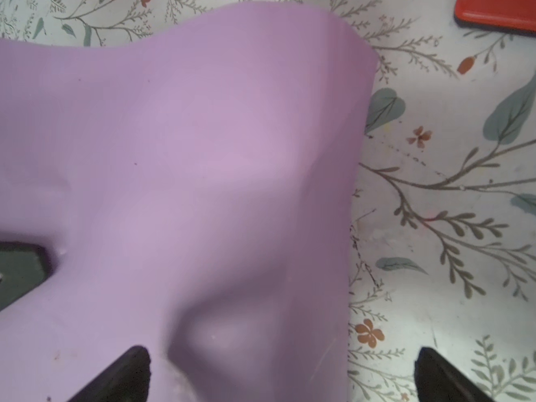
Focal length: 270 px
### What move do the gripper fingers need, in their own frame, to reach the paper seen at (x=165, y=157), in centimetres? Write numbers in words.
Four centimetres left; six centimetres up; four centimetres forward.

